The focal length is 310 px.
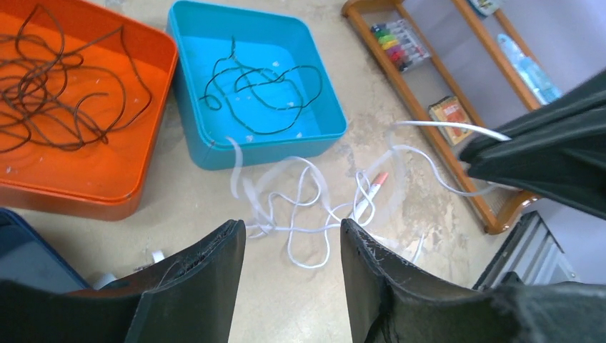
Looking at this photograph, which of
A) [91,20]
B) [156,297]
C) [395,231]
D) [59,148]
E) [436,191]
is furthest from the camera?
[436,191]

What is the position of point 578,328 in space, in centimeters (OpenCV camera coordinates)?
(2.7, 1.5, 3.0)

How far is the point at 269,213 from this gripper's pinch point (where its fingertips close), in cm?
21.3

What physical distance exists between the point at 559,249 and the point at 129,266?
795 mm

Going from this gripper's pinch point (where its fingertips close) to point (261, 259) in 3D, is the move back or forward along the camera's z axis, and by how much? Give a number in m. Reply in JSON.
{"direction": "forward", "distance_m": 0.184}

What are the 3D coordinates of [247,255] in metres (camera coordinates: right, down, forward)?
(-0.064, 0.086, 0.326)

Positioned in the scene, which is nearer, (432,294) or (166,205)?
(432,294)

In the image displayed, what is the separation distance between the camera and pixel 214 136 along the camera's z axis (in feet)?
1.169

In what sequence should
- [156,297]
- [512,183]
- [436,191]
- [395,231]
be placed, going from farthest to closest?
[436,191], [395,231], [512,183], [156,297]

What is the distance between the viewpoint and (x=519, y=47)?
53.3cm

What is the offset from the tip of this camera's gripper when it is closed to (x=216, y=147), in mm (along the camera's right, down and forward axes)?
(-81, -51, 149)

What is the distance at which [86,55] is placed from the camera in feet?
1.042

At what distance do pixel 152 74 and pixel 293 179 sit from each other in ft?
0.667

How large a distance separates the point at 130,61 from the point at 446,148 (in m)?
0.493

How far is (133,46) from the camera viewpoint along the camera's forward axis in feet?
1.068

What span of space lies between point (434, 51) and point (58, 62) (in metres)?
0.651

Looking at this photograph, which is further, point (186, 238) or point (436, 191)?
point (436, 191)

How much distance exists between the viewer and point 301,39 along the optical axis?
442mm

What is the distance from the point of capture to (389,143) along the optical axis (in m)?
0.511

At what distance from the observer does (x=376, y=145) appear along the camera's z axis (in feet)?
1.614

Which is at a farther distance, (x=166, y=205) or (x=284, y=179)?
(x=284, y=179)

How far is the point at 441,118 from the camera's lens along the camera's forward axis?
562 millimetres

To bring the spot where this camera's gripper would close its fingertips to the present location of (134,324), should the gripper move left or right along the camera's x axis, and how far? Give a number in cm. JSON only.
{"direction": "left", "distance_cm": 2.2}

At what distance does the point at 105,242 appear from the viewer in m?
0.268

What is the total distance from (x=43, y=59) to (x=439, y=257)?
543mm

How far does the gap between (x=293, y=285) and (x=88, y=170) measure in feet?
0.760

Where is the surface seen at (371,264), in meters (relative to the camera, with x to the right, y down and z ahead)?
(0.018, 0.026, 0.088)
